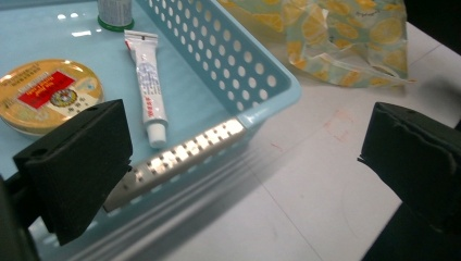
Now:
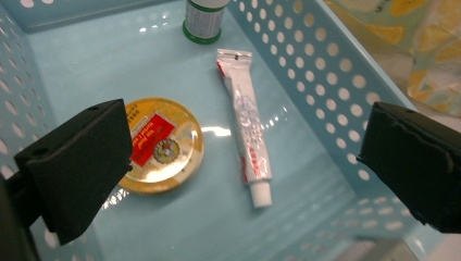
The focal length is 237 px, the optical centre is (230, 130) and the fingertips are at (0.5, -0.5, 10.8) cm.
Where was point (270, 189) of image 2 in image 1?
[165, 131]
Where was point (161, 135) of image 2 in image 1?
[61, 86]
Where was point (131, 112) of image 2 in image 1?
[31, 69]
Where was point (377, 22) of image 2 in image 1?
[259, 10]
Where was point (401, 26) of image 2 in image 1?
[278, 13]
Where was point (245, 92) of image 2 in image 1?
[147, 61]
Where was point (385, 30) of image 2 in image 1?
[267, 17]
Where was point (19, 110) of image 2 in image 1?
out of view
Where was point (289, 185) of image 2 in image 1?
[187, 134]
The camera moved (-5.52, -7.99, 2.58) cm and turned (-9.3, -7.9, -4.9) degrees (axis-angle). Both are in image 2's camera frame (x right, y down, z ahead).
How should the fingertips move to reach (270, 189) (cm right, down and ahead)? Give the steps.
In image 1: (165, 131)
Lens distortion: small
Without the rotation = (165, 131) rotated by (9.3, 7.9, 4.9) degrees = (200, 89)
Shift in y = 89 - 189 = -100 px
Pixels from centre = 89 - 130 = -41 px
Depth = (focal length * move down - pixels from centre * move ahead) / shift = (237 * (-7.99) - (-41) * 2.58) / (-100) = (-1893.63 - (-105.78)) / (-100) = -1787.85 / (-100) = 17.9 cm
Right of the camera = (x - centre x) * depth / focal length = (270 - 230) * 17.9 / 237 = 3.0 cm
Down from the camera = (y - centre y) * depth / focal length = (189 - 130) * 17.9 / 237 = 4.5 cm
From the fingertips = (right, down, depth) - fingertips = (3.0, 4.5, 17.9) - (0.5, -0.5, 10.8) = (2.5, 5.0, 7.1) cm
Between the fingers? no
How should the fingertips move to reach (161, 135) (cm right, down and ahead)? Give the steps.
In image 1: (61, 86)
Lens distortion: small
Without the rotation = (61, 86) rotated by (9.3, 7.9, 4.9) degrees = (105, 37)
Shift in y = 37 - 135 = -98 px
Pixels from centre = 37 - 130 = -93 px
Depth = (focal length * move down - pixels from centre * move ahead) / shift = (237 * (-7.99) - (-93) * 2.58) / (-98) = (-1893.63 - (-239.94)) / (-98) = -1653.69 / (-98) = 16.9 cm
Right of the camera = (x - centre x) * depth / focal length = (161 - 230) * 16.9 / 237 = -4.9 cm
Down from the camera = (y - centre y) * depth / focal length = (135 - 130) * 16.9 / 237 = 0.4 cm
From the fingertips = (right, down, depth) - fingertips = (-4.9, 0.4, 16.9) - (0.5, -0.5, 10.8) = (-5.4, 0.9, 6.1) cm
Between the fingers? no
